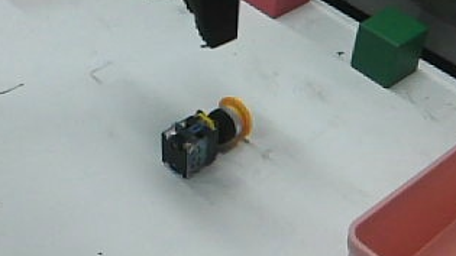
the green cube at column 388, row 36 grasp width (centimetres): 6.8
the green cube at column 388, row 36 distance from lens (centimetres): 65.9
